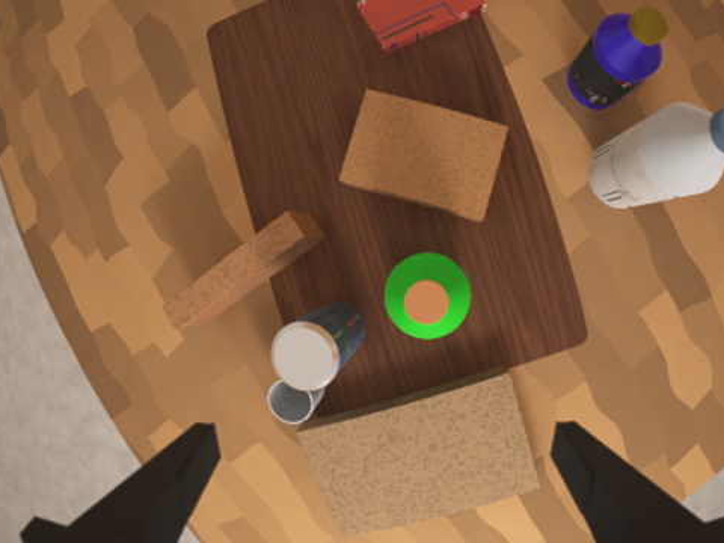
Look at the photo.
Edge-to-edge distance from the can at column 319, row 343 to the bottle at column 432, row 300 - 1.5 inches
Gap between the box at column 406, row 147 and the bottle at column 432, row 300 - 1.6 inches
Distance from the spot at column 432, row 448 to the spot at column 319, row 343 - 7.3 inches
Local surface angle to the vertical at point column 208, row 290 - 90 degrees
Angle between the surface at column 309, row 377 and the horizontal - 1 degree
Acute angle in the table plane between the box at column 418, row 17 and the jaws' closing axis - 26 degrees
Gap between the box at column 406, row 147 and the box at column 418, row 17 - 2.1 inches
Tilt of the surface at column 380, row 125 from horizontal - 0 degrees
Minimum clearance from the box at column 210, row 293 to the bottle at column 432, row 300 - 3.2 inches
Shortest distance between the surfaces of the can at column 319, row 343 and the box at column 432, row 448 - 2.4 inches
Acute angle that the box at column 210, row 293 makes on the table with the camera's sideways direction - 34 degrees
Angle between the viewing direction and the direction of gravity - 10 degrees
